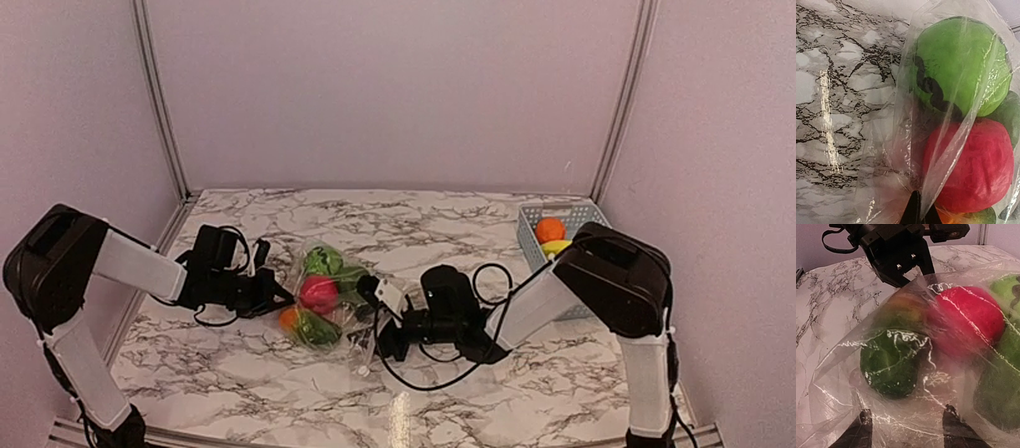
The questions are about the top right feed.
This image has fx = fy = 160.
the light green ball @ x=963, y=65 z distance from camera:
3 in.
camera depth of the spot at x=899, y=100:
5 in.
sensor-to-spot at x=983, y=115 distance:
4 in.
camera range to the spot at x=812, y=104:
3 in.
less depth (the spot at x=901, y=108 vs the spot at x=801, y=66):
The spot at x=801, y=66.
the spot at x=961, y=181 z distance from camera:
3 in.
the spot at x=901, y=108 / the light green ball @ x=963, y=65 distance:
2 in.
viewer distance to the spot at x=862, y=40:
4 in.
